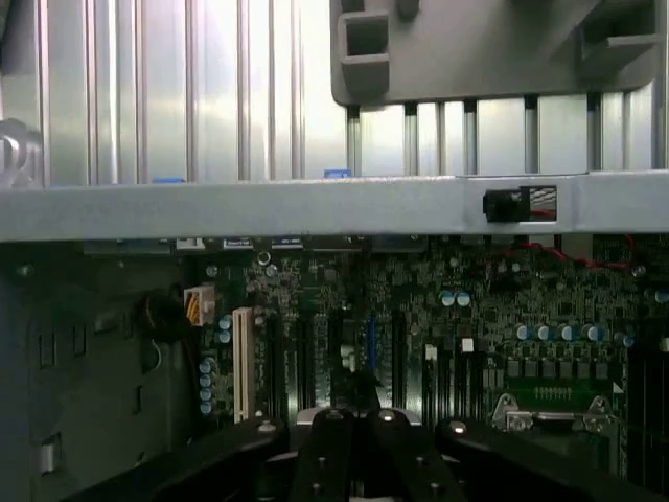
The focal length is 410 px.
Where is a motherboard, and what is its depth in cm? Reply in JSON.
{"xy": [509, 332], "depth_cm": 25.8}
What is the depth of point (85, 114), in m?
0.310
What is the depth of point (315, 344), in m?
0.273
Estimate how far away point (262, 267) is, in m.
0.278
